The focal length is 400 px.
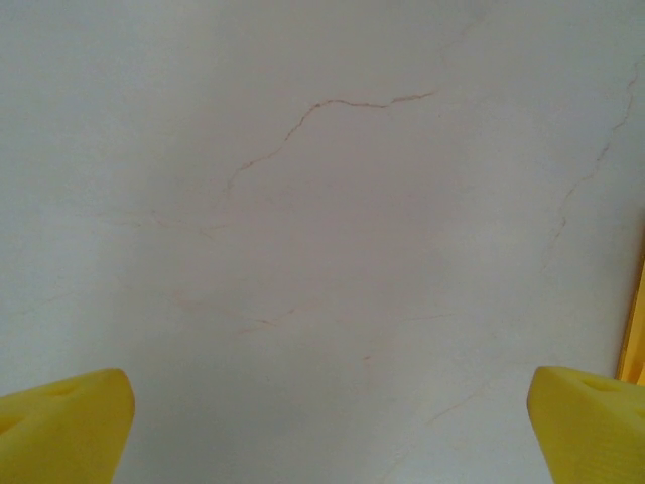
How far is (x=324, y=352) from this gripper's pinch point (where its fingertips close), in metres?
0.093

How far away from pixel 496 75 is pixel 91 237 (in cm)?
23.7

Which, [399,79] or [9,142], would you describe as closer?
[9,142]

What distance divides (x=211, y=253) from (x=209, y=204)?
2.3 cm

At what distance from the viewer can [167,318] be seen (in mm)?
171

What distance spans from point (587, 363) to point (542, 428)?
6.51 inches

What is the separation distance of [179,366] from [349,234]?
98 millimetres

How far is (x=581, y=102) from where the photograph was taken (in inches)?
9.88

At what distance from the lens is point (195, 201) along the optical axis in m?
0.182

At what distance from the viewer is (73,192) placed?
170 mm

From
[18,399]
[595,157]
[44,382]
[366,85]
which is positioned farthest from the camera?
[595,157]

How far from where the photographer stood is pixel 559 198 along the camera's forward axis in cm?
23.4

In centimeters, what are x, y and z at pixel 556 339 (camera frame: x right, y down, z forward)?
(12.9, 5.4, 21.7)

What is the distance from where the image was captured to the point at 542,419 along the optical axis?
0.291ft

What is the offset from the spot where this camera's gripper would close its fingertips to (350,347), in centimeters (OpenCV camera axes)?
(1.1, 1.5, 9.5)

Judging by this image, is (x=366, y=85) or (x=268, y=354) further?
(x=366, y=85)

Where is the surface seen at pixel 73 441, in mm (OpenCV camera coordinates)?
(-47, 38, 74)

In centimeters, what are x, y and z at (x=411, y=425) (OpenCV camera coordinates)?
(4.3, 8.8, 18.9)

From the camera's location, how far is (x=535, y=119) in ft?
0.786

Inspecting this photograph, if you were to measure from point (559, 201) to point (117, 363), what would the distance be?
0.248 meters

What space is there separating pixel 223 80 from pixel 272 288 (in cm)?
10.6

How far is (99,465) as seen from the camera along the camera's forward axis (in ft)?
0.269

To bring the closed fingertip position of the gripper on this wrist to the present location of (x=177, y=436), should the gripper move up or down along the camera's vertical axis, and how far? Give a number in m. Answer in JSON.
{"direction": "down", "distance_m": 0.046}

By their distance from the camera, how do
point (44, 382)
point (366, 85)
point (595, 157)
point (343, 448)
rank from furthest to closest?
point (595, 157)
point (366, 85)
point (343, 448)
point (44, 382)

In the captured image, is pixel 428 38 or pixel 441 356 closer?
pixel 441 356

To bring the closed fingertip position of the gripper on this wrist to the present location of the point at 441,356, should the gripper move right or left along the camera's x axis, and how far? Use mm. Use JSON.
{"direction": "right", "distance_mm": 58}

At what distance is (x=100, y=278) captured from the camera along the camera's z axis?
0.167m
